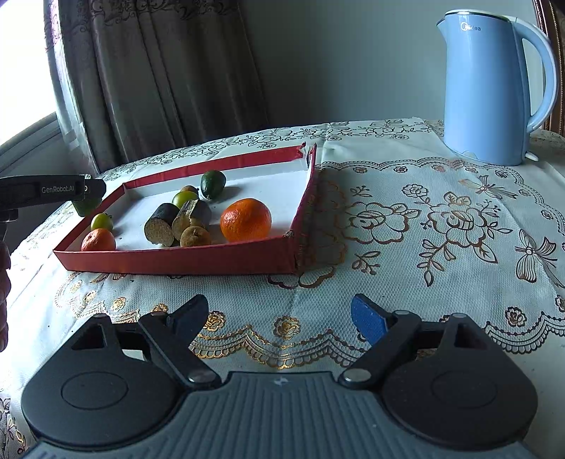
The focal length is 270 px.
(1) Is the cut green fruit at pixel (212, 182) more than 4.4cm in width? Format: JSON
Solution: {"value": false}
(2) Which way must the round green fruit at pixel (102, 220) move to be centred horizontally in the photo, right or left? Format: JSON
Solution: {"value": "right"}
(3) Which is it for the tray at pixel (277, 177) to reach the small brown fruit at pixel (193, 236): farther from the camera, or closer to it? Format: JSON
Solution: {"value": "closer"}
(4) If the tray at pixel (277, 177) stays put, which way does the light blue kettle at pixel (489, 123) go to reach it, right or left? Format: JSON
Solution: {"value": "left"}
